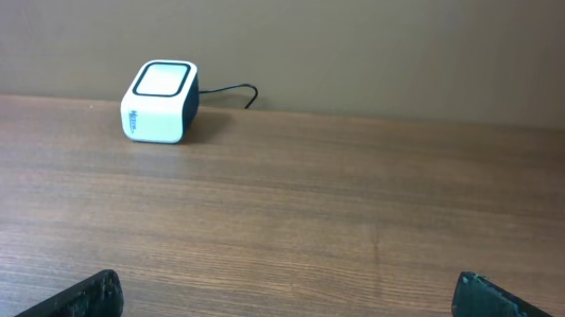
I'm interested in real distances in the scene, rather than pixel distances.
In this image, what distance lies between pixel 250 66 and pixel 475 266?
447 millimetres

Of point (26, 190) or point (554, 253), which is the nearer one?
point (554, 253)

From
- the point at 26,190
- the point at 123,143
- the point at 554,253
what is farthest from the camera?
the point at 123,143

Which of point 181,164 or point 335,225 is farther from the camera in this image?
point 181,164

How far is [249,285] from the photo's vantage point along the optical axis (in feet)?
0.951

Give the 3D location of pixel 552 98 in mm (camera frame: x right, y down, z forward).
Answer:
(449, -100, 560)

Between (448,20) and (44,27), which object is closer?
(448,20)

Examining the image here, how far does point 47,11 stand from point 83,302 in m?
0.680

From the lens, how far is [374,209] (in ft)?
1.252

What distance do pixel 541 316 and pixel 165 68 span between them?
0.543 m

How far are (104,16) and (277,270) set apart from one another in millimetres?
526

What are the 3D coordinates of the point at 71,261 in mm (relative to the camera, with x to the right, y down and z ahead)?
(-188, 92, 307)

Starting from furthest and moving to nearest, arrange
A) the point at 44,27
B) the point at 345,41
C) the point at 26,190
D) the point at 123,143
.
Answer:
1. the point at 44,27
2. the point at 345,41
3. the point at 123,143
4. the point at 26,190

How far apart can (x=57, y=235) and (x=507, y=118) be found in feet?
2.204

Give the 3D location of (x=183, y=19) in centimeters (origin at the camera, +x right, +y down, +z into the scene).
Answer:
(-16.3, -22.9, 56.8)

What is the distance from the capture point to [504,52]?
0.534 metres

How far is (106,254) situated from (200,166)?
163 millimetres

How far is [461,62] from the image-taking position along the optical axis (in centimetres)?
54.9

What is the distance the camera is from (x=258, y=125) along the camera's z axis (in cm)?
55.6

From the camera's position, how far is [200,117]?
57.8 centimetres

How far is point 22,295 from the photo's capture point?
0.276m

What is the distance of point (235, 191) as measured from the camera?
15.91 inches

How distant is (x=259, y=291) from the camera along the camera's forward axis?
0.286 m
